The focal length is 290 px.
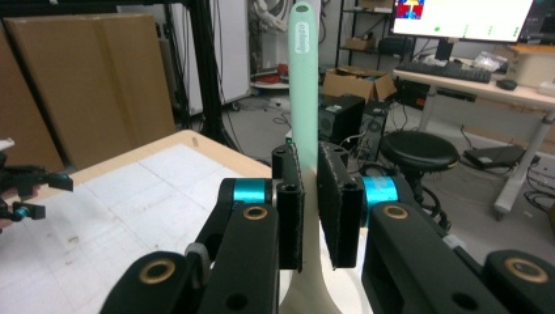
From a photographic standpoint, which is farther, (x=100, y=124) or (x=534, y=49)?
(x=100, y=124)

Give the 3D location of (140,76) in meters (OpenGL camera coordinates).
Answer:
(-0.927, 0.545, -1.926)

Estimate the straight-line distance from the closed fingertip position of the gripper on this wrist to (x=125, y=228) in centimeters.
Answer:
52.7

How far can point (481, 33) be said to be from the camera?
136.6cm

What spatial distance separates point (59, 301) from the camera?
1.340 ft

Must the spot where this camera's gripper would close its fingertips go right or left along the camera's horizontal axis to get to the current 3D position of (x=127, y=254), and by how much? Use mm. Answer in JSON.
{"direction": "left", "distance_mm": 261}

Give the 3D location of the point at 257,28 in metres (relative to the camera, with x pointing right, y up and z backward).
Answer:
(-0.205, 1.327, -2.929)

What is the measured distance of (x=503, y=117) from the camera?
149.3 centimetres

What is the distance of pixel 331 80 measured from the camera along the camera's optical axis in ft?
8.66

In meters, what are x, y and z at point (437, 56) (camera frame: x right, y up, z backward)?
(0.897, 0.557, -1.577)

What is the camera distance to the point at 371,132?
5.805 feet

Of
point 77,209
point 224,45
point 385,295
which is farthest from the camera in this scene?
point 224,45

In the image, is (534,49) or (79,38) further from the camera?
(79,38)

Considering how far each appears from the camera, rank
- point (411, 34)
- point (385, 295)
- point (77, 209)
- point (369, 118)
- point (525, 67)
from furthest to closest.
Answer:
1. point (369, 118)
2. point (411, 34)
3. point (525, 67)
4. point (77, 209)
5. point (385, 295)

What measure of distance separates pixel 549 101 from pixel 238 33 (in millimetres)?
2128

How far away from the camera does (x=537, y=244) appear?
1327 millimetres

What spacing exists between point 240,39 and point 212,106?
47.38 inches

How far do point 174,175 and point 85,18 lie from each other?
1494mm

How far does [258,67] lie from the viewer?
3114 millimetres

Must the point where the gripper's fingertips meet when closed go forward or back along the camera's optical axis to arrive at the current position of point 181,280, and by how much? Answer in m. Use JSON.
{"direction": "back", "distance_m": 0.061}

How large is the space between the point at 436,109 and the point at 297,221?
1.93m

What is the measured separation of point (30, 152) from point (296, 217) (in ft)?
6.91

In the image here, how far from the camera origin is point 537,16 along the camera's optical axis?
1273mm

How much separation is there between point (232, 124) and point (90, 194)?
1.84 metres

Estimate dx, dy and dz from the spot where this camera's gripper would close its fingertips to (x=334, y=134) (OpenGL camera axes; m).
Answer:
(0.343, 0.144, -1.633)

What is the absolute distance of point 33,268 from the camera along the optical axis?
0.46m

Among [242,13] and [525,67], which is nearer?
[525,67]
